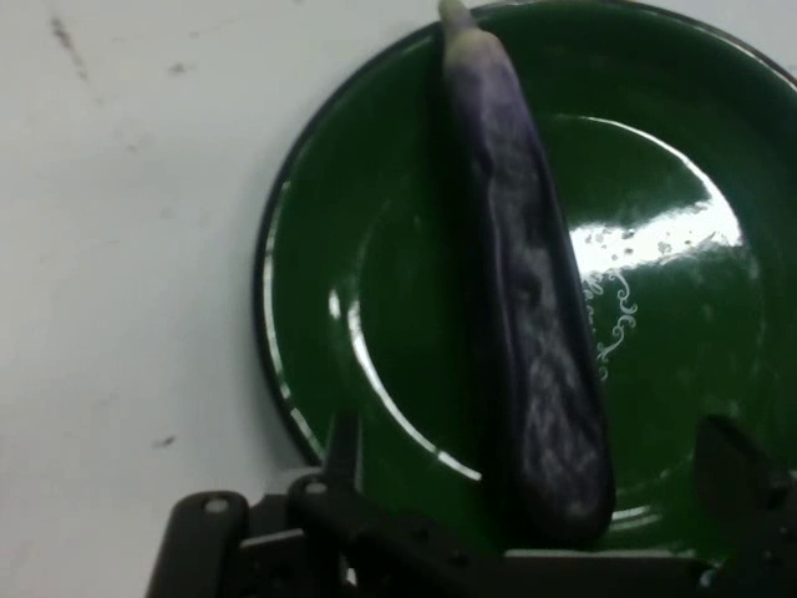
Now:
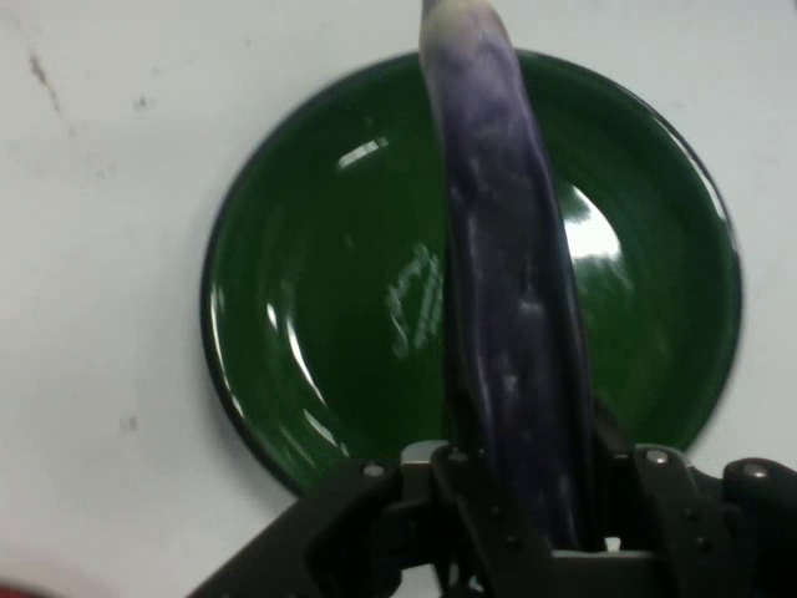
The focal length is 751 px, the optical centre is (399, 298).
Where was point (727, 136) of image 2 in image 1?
out of view
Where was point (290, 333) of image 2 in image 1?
[354, 331]
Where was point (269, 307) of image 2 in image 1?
[332, 301]
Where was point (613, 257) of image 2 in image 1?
[734, 243]
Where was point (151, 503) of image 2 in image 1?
hidden
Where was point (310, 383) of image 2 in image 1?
[379, 389]
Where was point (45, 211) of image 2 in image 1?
[69, 190]
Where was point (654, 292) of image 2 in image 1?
[785, 283]
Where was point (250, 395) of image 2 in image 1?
[312, 403]
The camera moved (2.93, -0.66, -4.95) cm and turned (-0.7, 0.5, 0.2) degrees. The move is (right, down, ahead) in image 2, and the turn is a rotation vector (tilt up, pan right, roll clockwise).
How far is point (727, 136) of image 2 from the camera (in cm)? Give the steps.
In image 1: out of view, so can't triangulate
Depth ≈ 36.1 cm
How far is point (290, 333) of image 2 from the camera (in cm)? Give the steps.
In image 1: (354, 331)
Lens distortion: small
Corrected for the turn = (354, 331) rotated by (0.7, -0.5, -0.2) degrees = (348, 322)
Shift in x = 348 - 290 = 58 px
Pixels from centre = 348 - 399 = -51 px
Depth = (focal length · move right - pixels from centre · move ahead) / shift = (751 · 2.93 - (-51) · (-4.95)) / 58 = (2200.43 - 252.45) / 58 = 1947.98 / 58 = 33.6 cm
